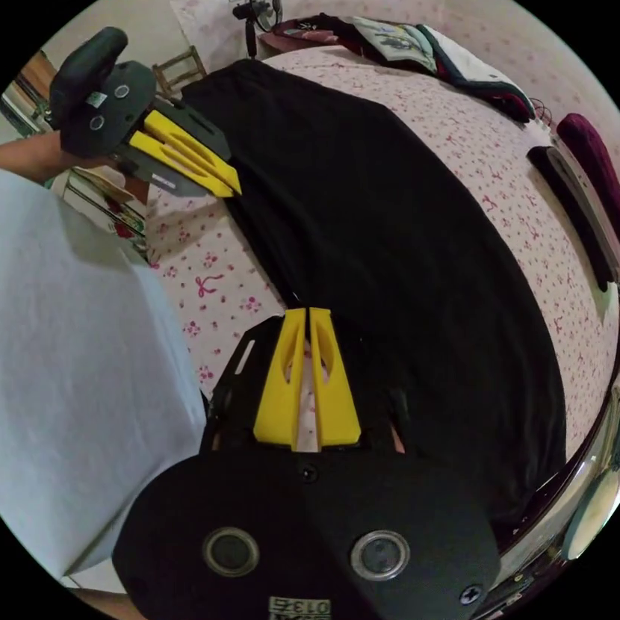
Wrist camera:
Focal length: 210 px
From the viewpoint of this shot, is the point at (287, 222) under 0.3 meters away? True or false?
true
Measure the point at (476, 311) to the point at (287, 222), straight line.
About 0.219 meters, straight-line.
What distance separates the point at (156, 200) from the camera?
Around 0.233 meters.
